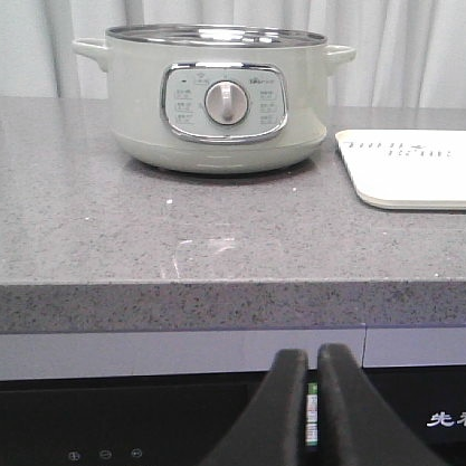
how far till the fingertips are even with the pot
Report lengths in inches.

Approximately 16.8 inches.

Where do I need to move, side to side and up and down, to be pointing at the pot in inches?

You'd go 3.3 inches to the left and 0.3 inches up.

